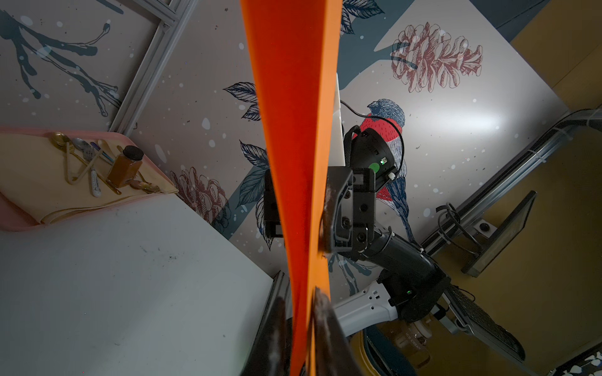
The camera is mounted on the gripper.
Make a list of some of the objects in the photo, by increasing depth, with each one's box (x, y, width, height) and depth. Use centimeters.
metal spoon: [50, 132, 72, 63], 54.1 cm
brown glass jar: [107, 145, 37, 43], 55.3 cm
metal spoon: [71, 138, 30, 59], 58.2 cm

